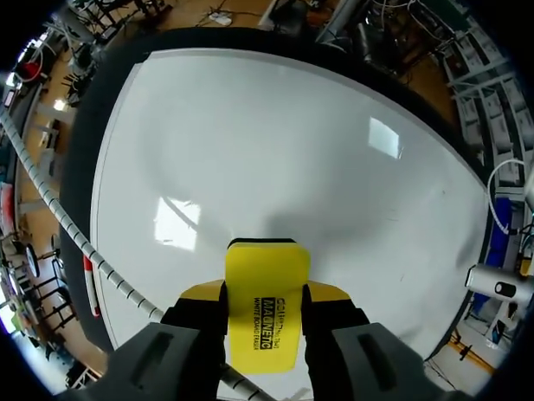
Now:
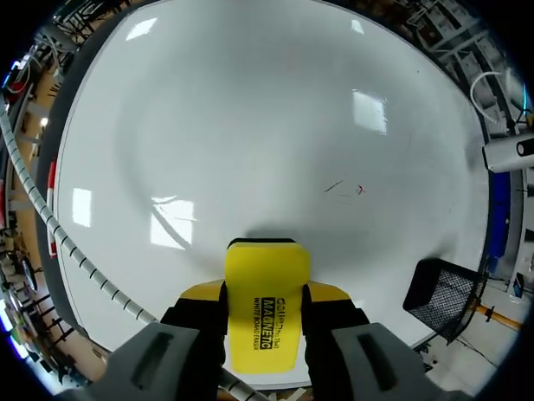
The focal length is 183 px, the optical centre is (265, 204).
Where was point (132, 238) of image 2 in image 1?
hidden
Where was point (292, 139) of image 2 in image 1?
hidden
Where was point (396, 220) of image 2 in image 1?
hidden
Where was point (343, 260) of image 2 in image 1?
hidden
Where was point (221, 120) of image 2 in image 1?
hidden
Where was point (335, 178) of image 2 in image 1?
hidden
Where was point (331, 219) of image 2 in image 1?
hidden
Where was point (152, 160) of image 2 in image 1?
hidden
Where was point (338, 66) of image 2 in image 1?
[368, 226]
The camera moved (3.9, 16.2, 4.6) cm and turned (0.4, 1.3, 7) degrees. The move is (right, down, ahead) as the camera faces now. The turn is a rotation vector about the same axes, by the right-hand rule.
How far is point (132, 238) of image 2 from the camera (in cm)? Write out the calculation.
In image 1: hidden, so can't triangulate
Depth ≈ 13.2 cm
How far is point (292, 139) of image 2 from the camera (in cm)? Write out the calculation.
In image 1: hidden, so can't triangulate
Depth ≈ 14.2 cm
